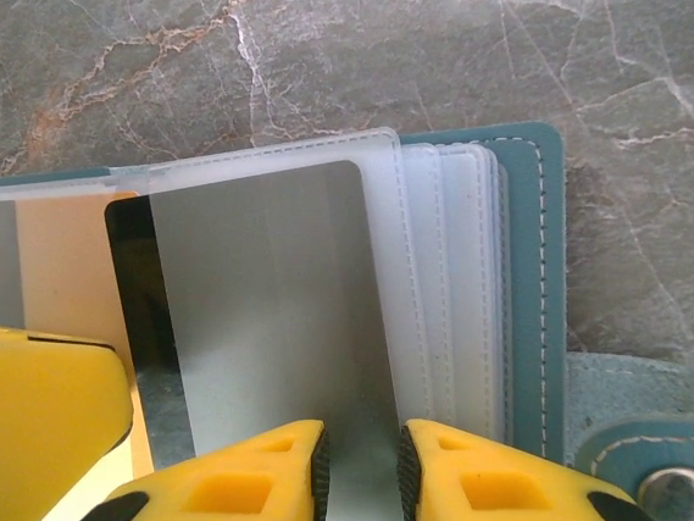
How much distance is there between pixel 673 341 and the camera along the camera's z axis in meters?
0.082

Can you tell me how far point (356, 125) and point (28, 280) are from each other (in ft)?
0.281

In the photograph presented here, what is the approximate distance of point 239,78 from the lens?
107mm

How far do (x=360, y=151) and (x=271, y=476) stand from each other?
0.182 ft

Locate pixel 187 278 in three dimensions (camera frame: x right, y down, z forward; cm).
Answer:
(-3.2, 0.4, 9.7)

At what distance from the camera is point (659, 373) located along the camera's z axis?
83 mm

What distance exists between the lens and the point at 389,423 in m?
0.090

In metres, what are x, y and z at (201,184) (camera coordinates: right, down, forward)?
(-0.028, -0.015, 0.094)

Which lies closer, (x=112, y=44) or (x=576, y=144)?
(x=576, y=144)

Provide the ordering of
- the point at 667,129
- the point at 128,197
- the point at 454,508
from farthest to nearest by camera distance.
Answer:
the point at 128,197 > the point at 667,129 > the point at 454,508

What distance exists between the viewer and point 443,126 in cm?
9.3

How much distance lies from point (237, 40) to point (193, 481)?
8.9cm

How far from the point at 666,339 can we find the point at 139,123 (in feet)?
0.399

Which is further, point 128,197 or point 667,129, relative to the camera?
point 128,197

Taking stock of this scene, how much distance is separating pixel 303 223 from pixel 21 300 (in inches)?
3.02

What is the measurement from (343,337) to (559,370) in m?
0.039

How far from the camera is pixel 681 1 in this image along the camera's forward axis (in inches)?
3.07

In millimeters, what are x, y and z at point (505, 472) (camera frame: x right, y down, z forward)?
(23, 31, 69)

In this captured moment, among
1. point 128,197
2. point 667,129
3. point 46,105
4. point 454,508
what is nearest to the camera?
point 454,508

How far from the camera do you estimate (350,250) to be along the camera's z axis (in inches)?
3.44

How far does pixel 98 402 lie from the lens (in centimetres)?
8.9

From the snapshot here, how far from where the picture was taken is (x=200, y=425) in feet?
0.331

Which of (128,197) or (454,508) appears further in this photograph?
(128,197)
